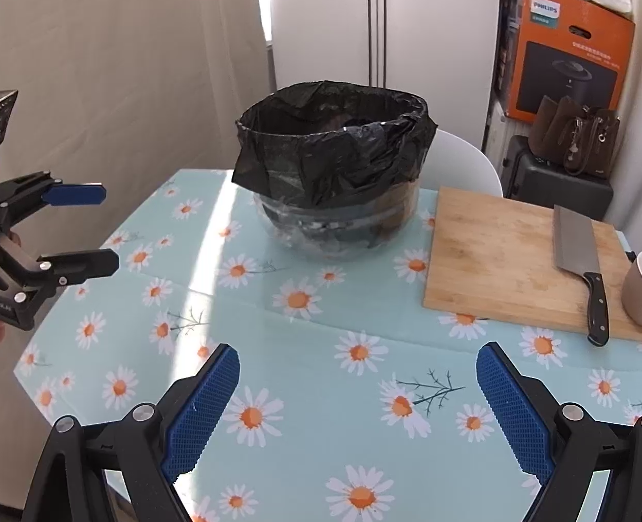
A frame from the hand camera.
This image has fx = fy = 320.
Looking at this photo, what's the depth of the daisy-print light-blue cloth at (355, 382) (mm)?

Approx. 304 millimeters.

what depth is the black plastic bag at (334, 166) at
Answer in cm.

Approx. 29.2 centimeters.

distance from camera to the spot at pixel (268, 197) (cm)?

Approx. 35.9 centimeters.

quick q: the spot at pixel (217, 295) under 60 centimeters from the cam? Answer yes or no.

Yes.

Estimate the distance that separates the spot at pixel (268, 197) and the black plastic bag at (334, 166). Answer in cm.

Approx. 10.1 centimeters.

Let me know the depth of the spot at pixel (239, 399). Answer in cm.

Approx. 30.0 centimeters.

